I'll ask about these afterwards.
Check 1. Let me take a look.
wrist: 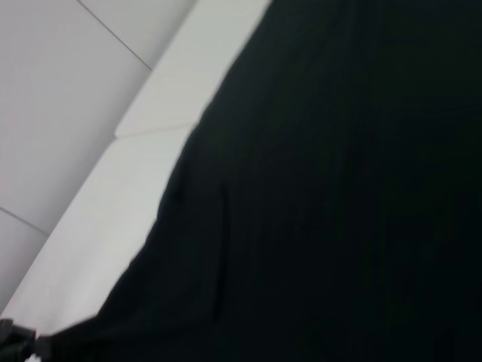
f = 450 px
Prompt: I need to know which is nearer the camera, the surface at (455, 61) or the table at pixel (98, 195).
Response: The surface at (455, 61).

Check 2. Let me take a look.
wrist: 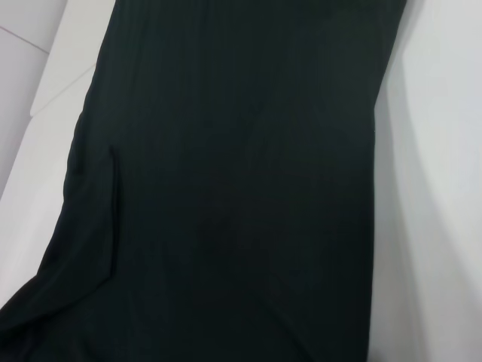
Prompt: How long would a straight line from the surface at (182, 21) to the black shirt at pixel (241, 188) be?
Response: About 275 mm.

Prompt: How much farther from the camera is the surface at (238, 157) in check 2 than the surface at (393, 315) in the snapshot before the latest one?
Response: 64 mm.

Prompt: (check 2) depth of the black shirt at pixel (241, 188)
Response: About 345 mm.

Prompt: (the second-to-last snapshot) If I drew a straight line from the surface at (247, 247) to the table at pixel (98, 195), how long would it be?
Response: About 409 mm.

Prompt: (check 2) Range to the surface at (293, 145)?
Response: About 326 mm.

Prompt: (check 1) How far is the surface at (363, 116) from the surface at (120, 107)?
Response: About 628 mm.

